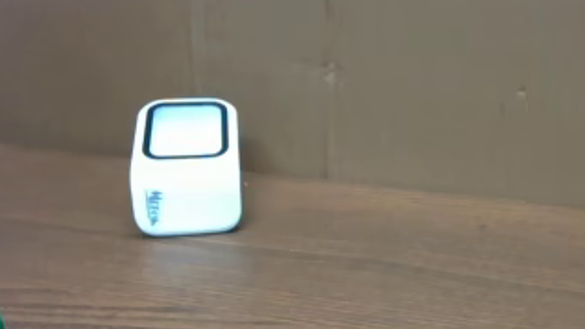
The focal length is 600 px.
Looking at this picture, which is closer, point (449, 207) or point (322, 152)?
point (449, 207)

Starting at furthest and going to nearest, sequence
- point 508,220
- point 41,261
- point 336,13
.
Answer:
point 336,13, point 508,220, point 41,261

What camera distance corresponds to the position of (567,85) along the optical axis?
54.1 cm

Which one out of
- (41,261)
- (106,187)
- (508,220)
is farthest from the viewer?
(106,187)

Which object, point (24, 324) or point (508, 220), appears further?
point (508, 220)

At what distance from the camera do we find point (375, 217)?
567 mm

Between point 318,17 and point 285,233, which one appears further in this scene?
point 318,17

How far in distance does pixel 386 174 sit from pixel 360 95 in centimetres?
8.9

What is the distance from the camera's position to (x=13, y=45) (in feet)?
2.415

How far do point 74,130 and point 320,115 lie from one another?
298mm

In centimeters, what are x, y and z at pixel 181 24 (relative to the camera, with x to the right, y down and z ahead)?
(-10.8, -14.2, 65.6)

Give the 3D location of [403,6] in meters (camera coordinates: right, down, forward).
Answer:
(0.107, -0.150, 0.570)

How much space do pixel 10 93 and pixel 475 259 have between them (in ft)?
1.863

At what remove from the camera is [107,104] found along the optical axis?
721 millimetres

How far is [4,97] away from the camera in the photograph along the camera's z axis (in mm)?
766

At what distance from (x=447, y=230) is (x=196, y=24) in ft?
1.084

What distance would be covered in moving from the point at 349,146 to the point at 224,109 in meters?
0.135

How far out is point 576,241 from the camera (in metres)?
0.510

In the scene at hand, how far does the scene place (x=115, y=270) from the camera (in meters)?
0.494

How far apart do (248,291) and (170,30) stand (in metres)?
0.321

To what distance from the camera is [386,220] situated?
562 millimetres

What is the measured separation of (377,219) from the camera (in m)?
0.563

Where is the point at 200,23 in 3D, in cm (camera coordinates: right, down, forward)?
(-8.9, -14.2, 64.7)
